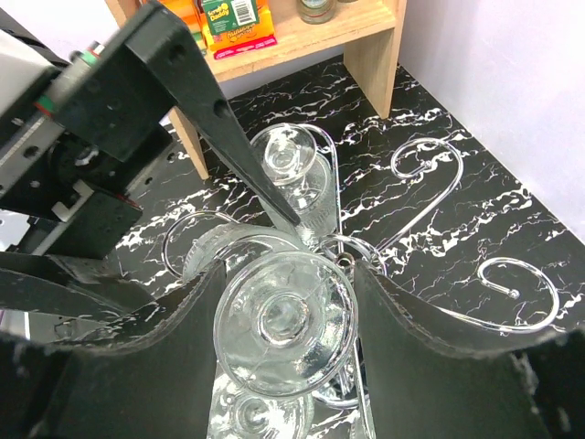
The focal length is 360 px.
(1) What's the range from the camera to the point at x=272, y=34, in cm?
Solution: 56.0 cm.
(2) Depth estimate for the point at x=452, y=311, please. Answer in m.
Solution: 0.537 m.
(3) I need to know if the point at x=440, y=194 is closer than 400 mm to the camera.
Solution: No.
